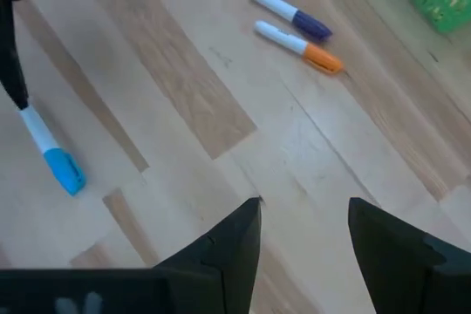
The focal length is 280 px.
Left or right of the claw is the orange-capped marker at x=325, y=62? right
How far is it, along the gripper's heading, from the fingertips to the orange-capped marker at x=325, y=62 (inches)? 6.6 in
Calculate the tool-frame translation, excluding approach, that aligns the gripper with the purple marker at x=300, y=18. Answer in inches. right 0.4 in, then up 3.3 in
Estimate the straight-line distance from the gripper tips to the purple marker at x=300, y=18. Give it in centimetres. 20.6 cm
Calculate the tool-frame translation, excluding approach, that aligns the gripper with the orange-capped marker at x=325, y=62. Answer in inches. right 1.3 in, then up 1.9 in
